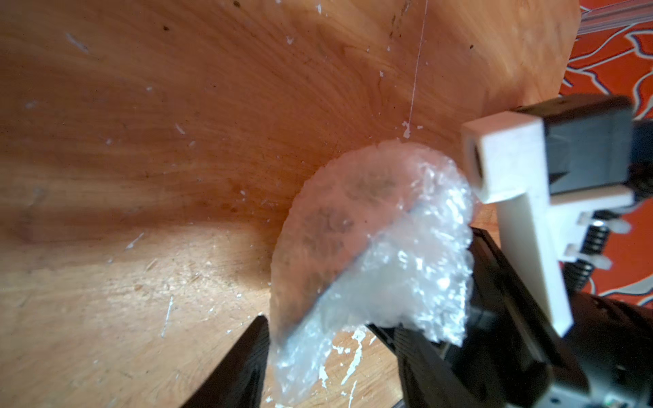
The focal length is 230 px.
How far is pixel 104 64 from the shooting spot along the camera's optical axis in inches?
3.46

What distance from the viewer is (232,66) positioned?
115mm

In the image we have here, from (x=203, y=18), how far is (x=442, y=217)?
12.9 centimetres

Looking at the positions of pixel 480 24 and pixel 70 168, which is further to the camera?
pixel 480 24

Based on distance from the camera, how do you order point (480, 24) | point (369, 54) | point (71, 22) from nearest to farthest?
point (71, 22) < point (369, 54) < point (480, 24)

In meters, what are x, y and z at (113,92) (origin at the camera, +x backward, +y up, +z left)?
(-0.091, 0.040, 0.086)

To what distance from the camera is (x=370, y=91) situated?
17.4 centimetres

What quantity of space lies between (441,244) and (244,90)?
0.116 m

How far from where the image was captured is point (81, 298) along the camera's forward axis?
99 millimetres

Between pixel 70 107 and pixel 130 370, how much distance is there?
119mm

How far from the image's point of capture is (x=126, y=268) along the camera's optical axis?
10.6 centimetres

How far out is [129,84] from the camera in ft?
0.307

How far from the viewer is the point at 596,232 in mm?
102

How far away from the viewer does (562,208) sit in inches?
3.59

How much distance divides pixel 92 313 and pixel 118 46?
108 mm

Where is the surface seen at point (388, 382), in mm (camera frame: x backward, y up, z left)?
(-308, -231, -81)

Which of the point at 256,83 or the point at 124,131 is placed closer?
the point at 124,131

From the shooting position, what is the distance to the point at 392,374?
12.29 inches

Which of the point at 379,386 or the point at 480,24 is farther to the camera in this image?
the point at 379,386

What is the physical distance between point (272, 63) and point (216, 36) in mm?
28

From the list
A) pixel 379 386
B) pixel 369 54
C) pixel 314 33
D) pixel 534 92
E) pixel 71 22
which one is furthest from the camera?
pixel 534 92

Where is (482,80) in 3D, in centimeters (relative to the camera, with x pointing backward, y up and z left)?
(-28.4, 13.8, -19.1)

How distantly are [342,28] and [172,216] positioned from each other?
14.5 cm
